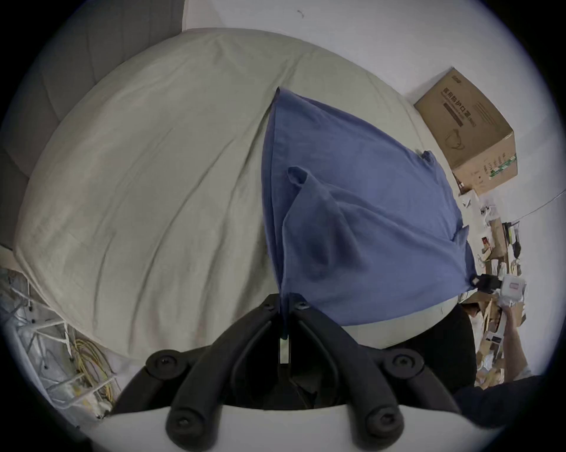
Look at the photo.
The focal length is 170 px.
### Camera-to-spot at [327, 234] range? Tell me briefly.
Its depth is about 16.9cm.

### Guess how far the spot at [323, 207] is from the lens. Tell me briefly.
17.6cm.

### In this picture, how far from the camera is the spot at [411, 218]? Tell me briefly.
I'd estimate 24.0cm.

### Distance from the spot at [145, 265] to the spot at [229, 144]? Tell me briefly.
Just about 15.3cm.

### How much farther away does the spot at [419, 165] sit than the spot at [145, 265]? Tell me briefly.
by 18.8cm

